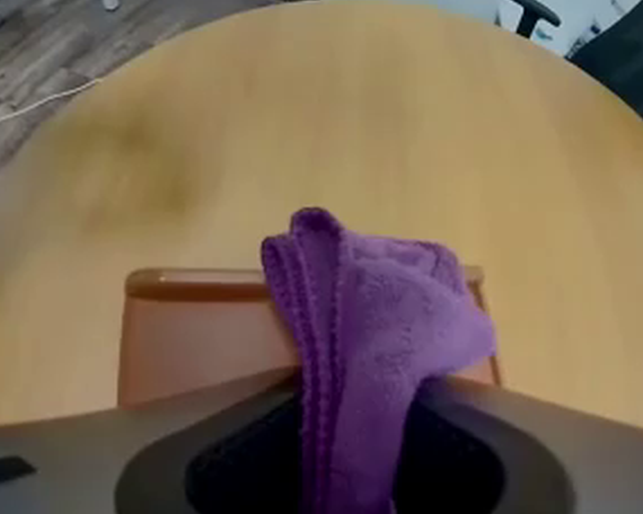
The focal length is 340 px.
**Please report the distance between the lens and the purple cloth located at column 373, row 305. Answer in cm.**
8.9 centimeters

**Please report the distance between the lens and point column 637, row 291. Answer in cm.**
26.2 centimeters

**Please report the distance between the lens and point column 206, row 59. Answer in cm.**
26.5 centimeters

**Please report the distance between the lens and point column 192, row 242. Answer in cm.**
20.6 centimeters

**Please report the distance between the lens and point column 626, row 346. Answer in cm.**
23.6 centimeters

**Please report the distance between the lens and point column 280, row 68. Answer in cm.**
27.7 centimeters

